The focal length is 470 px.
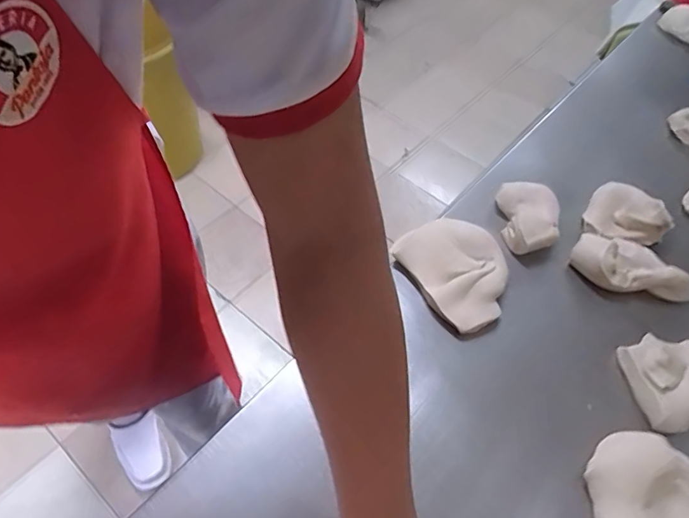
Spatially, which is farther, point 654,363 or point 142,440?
point 142,440

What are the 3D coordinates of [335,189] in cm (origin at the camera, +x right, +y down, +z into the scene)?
(-0.6, -4.3, 29.9)

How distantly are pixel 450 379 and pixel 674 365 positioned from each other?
0.854 feet

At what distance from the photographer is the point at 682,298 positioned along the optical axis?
2.170 ft

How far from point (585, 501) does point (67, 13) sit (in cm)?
59.8

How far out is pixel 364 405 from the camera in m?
0.345

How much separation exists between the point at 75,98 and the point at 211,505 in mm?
460

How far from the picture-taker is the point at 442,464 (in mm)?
554

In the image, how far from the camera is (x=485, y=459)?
0.547m

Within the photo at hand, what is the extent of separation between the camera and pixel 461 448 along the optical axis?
55.7 cm

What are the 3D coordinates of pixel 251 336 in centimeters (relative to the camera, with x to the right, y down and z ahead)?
(-28.3, 23.6, 143.5)

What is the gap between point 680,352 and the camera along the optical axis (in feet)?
1.892

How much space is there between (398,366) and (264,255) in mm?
1139

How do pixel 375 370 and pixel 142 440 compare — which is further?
pixel 142 440

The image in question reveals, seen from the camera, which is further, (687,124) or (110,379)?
(687,124)

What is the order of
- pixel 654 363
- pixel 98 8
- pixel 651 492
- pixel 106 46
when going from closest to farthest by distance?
pixel 98 8 < pixel 106 46 < pixel 651 492 < pixel 654 363

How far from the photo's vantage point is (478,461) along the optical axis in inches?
21.56

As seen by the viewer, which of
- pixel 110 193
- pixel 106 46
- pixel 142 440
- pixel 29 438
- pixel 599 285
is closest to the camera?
pixel 106 46

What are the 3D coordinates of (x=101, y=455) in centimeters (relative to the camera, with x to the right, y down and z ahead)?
(-61.5, 49.7, 119.4)

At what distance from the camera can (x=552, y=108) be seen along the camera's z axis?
210.3 cm

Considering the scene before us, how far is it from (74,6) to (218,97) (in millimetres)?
70

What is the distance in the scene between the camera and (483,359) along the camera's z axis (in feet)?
2.006

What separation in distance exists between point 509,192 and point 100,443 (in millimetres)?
1147
